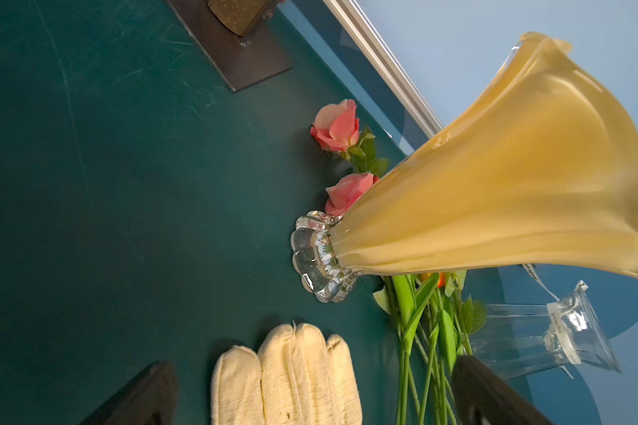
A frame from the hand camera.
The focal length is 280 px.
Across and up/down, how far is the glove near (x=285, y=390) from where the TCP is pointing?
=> For the TCP to aim directly at the glove near (x=285, y=390), the required in-plane correction is 21 millimetres left and 115 millimetres down.
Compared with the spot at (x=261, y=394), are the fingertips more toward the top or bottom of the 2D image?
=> The fingertips are nearer the top of the 2D image than the spot at (x=261, y=394).
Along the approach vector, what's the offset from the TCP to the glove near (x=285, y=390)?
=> Along the gripper's pointing direction, the glove near (x=285, y=390) lies ahead of the fingertips by 59 millimetres.
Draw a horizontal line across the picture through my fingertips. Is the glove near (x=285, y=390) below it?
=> Yes.
